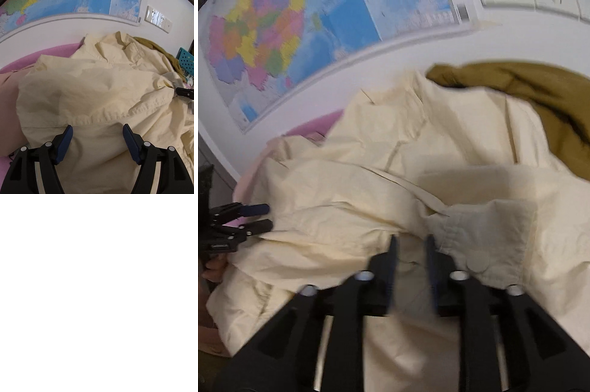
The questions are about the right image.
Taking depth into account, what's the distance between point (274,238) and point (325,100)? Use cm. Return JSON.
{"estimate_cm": 33.0}
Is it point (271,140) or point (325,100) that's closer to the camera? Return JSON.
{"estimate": "point (325,100)"}
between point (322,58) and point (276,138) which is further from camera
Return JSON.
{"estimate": "point (276,138)"}
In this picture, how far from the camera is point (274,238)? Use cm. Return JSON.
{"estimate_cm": 18.0}
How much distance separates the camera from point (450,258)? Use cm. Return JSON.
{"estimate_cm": 8.4}
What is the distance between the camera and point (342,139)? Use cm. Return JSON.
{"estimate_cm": 28.1}
